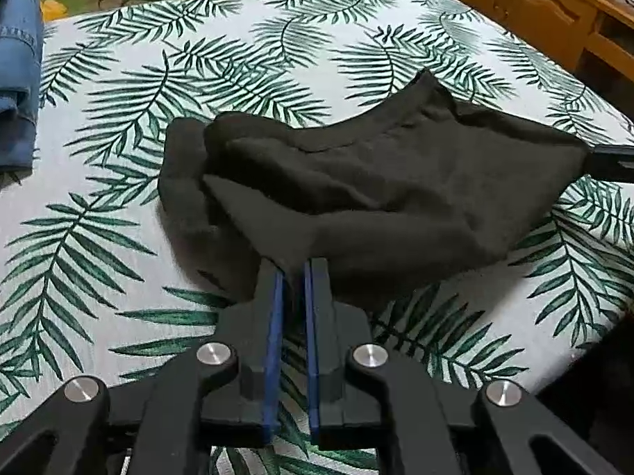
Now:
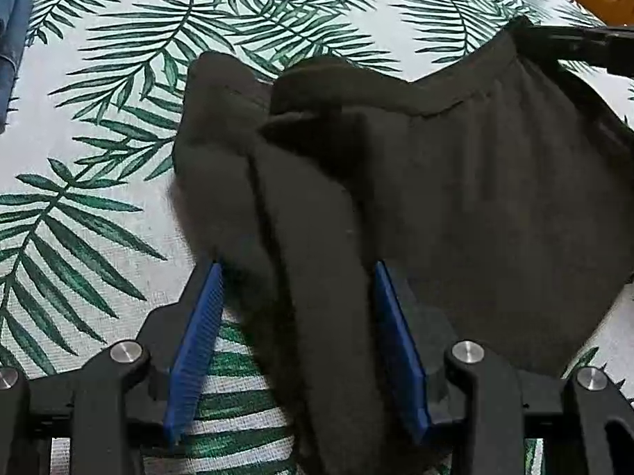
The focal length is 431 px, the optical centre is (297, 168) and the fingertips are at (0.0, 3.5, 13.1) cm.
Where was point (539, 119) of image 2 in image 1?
[438, 146]
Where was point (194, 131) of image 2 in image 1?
[172, 169]
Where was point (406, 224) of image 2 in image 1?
[331, 233]
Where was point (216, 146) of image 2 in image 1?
[188, 180]
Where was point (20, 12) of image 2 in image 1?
[34, 81]
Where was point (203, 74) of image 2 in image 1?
[177, 130]
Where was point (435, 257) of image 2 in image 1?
[357, 258]
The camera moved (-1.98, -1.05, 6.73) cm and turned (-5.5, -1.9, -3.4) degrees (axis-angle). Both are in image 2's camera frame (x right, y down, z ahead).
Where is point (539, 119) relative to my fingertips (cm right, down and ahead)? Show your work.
Same point in image 1: (438, 146)
Lens distortion: too large to triangulate
Depth by eye ≈ 18.5 cm
Right of the camera ≈ 11.8 cm
Down from the camera ≈ -2.4 cm
Offset = (right, down, depth) − fingertips = (11.8, -2.4, 18.5) − (0.0, 3.5, 13.1) = (11.8, -5.9, 5.4) cm
Would the fingertips close on that exact spot? no
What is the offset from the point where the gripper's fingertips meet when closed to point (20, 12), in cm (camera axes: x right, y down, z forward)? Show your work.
Same point in image 1: (34, 81)
Lens distortion: too large to triangulate
Depth by eye ≈ 19.3 cm
Right of the camera ≈ -15.5 cm
Down from the camera ≈ -8.7 cm
Offset = (right, down, depth) − fingertips = (-15.5, -8.7, 19.3) − (0.0, 3.5, 13.1) = (-15.5, -12.2, 6.2) cm
Would the fingertips close on that exact spot? no
